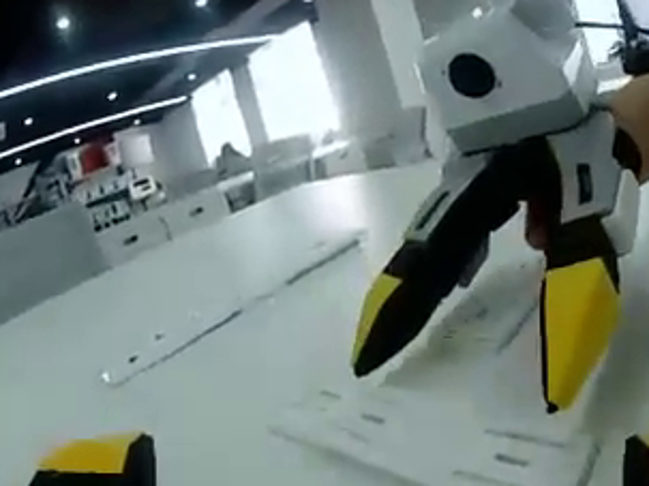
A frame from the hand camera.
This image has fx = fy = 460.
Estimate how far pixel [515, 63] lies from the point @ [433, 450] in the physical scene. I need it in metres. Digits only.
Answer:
0.16
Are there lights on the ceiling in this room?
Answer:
Yes, there are.
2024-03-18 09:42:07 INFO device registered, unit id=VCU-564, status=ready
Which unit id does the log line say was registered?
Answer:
VCU-564
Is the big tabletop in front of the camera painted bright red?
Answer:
No, it's white.
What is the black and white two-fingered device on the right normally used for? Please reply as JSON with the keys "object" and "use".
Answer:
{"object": "gripper", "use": "grasping and picking up things"}
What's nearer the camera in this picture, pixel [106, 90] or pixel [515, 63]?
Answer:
pixel [515, 63]
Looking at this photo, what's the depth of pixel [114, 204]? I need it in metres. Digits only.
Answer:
4.94
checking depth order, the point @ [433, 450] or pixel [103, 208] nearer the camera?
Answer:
point @ [433, 450]
